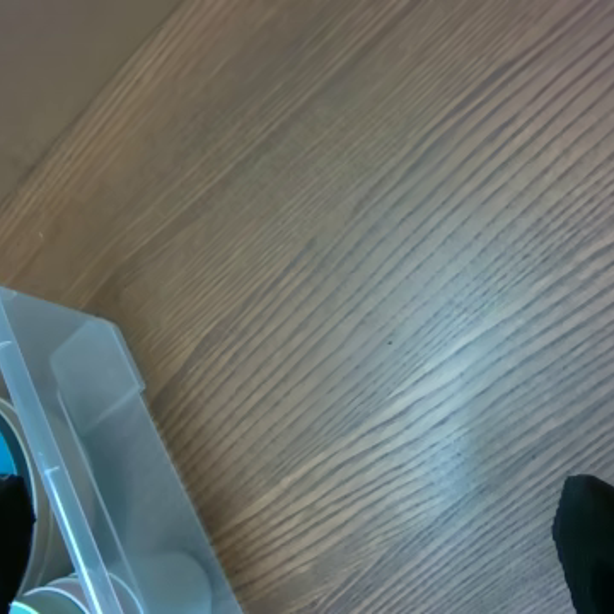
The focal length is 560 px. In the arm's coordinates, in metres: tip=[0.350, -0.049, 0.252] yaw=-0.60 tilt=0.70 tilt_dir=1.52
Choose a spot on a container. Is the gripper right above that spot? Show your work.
Container: at (53, 338)
Spot straight below the gripper: (461, 424)
Offset right in the picture ≈ -0.283 m
Offset up in the picture ≈ 0.056 m
Picture right, in the arm's axes = (cos(yaw), sin(yaw)) = (cos(-0.60), sin(-0.60)) = (0.825, -0.565)
Picture up, in the arm's axes = (-sin(yaw), cos(yaw)) = (0.565, 0.825)
Move = offset right * picture right + offset up * picture up = -0.283 * (0.825, -0.565) + 0.056 * (0.565, 0.825) = (-0.202, 0.206) m
Target = tip + move = (0.350, -0.049) + (-0.202, 0.206) = (0.148, 0.157) m
Length of the move = sqrt((-0.202)^2 + 0.206^2) = 0.289 m
Lined up (within 0.02 m)? 0.289 >= 0.02, so no
